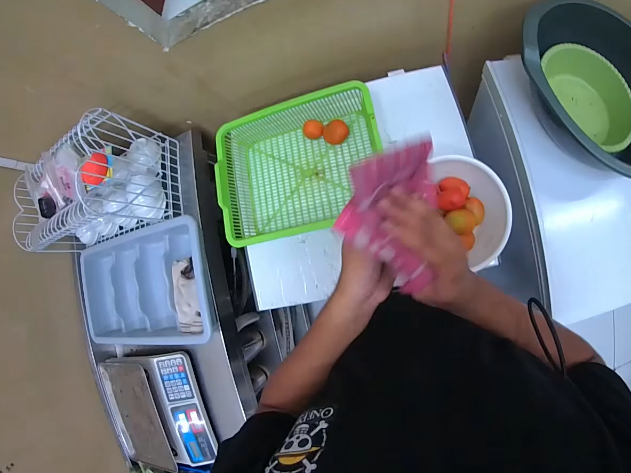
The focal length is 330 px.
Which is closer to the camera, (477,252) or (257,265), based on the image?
(477,252)

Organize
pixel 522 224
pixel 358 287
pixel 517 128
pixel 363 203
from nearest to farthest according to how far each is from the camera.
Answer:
pixel 363 203 < pixel 358 287 < pixel 517 128 < pixel 522 224

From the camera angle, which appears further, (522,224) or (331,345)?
(522,224)

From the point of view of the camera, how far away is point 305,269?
0.689m

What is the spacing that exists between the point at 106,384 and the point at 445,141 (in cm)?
106.0

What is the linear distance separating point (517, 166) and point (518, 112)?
0.113 metres

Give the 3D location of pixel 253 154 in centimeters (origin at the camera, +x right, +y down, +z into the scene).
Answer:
(-14.4, -19.0, 73.6)

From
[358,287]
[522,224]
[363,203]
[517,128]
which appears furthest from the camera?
[522,224]

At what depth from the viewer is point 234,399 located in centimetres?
72.5

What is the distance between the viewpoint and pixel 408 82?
2.083 ft

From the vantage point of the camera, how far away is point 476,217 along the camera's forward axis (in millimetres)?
535

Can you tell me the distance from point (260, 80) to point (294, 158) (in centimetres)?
20.4

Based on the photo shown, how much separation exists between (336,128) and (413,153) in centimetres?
36.2

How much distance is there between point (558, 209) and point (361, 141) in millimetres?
426

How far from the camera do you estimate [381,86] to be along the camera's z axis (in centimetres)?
66.1

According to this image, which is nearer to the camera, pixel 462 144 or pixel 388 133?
pixel 462 144

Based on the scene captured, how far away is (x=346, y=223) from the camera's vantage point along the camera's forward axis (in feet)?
1.028

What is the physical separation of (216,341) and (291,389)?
0.406 m

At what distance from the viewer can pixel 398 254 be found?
0.295 meters

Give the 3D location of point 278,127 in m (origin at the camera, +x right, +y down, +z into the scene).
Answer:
(-0.085, -0.250, 0.719)

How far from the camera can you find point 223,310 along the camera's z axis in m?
0.776

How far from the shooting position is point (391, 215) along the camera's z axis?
30.2 centimetres

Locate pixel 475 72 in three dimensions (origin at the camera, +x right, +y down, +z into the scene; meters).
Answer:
(0.398, -0.423, 0.683)
